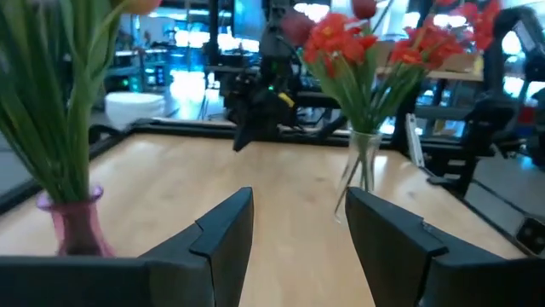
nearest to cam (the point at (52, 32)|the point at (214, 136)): The point at (52, 32).
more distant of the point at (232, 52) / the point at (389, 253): The point at (232, 52).
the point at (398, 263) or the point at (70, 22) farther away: The point at (70, 22).
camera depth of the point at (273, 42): 48 centimeters.
